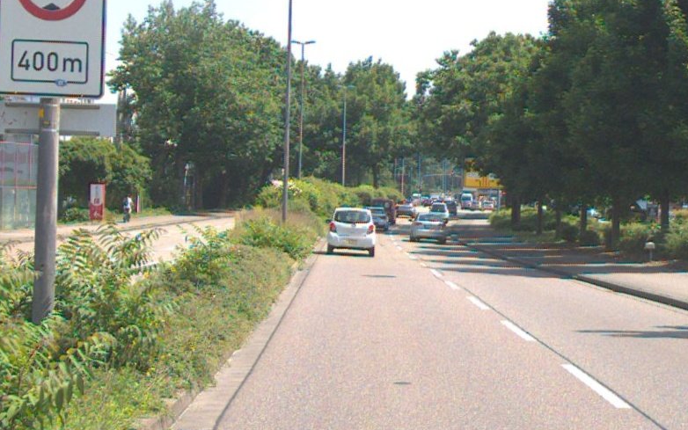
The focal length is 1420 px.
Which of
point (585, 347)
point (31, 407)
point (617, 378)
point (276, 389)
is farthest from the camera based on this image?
point (585, 347)

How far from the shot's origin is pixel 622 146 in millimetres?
39100

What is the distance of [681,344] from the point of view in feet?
55.4

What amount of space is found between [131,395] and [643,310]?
1463 centimetres

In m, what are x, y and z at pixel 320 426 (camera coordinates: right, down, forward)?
(-0.16, 1.44, 10.16)

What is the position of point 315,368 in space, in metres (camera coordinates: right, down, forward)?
(-0.27, 1.41, 13.76)

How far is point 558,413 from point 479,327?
820 cm

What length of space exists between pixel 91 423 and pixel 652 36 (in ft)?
105

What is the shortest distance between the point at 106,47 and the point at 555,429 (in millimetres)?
4450

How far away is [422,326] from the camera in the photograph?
19.0 m

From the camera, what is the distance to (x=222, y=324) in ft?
49.5

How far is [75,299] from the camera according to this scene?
10940 millimetres

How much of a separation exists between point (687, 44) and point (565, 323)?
60.3 feet

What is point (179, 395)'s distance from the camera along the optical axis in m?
10.8

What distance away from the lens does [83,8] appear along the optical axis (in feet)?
36.6

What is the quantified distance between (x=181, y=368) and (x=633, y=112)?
1142 inches

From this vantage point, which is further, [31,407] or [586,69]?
[586,69]

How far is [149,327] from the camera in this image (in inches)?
427

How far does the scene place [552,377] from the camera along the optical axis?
13.3 metres

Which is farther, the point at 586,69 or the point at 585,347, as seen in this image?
the point at 586,69

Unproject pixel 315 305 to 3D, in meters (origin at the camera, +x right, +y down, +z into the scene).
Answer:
(-0.44, 1.37, 22.58)

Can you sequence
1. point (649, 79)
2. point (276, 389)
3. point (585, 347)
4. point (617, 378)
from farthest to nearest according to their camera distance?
point (649, 79) → point (585, 347) → point (617, 378) → point (276, 389)

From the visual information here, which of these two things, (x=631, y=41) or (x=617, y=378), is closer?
(x=617, y=378)
